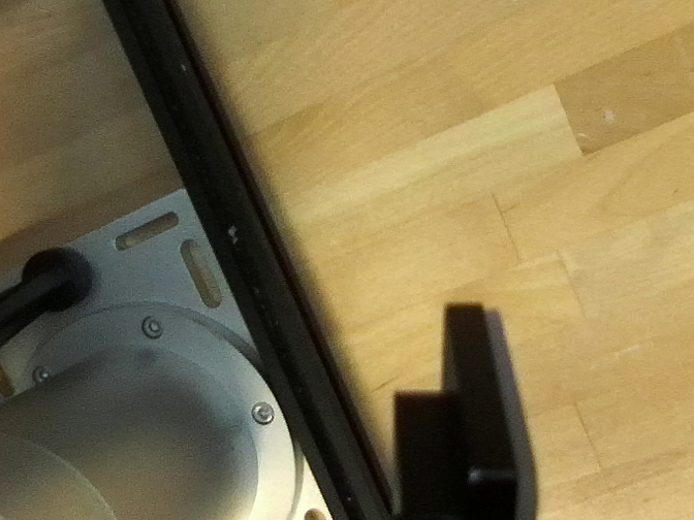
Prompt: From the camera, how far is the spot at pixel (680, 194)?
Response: About 15.0 in.

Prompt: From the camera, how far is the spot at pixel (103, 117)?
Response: About 17.1 in.

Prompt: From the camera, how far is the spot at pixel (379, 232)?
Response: About 16.3 in.

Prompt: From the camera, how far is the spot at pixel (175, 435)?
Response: About 14.9 in.

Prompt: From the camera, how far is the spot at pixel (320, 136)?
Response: About 16.3 in.

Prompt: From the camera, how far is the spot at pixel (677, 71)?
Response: About 14.8 in.

